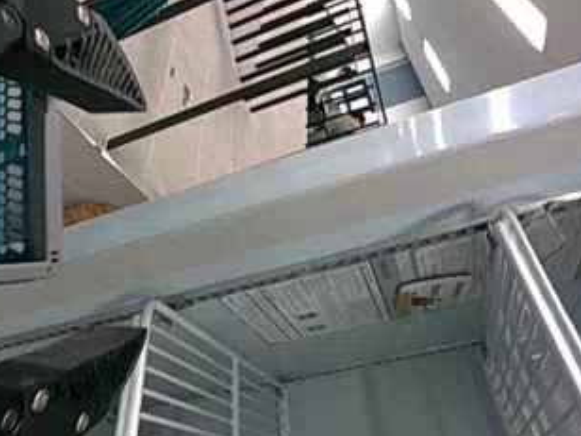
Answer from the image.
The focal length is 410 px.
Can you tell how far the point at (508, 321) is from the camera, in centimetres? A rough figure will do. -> 35
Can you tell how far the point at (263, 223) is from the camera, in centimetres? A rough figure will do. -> 29
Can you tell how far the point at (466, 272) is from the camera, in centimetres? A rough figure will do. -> 37
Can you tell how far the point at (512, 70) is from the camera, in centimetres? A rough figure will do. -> 329
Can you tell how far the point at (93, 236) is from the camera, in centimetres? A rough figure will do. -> 31
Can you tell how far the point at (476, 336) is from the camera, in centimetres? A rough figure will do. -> 51
